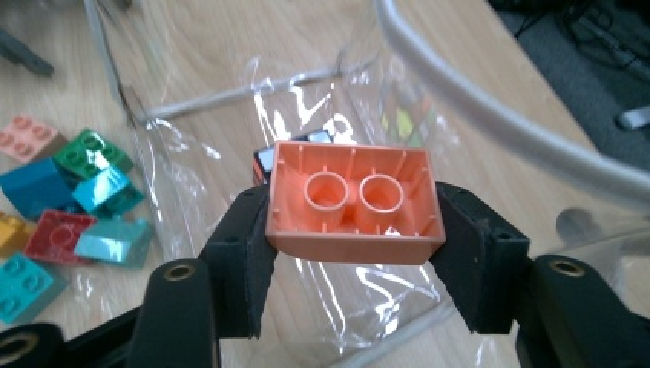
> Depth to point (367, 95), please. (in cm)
approx. 32.9 cm
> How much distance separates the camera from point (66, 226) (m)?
approx. 0.220 m
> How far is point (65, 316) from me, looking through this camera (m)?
approx. 0.218 m
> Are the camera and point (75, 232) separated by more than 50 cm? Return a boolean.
false
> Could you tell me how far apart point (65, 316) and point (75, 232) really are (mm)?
approx. 55 mm
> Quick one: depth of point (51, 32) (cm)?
approx. 29.7 cm
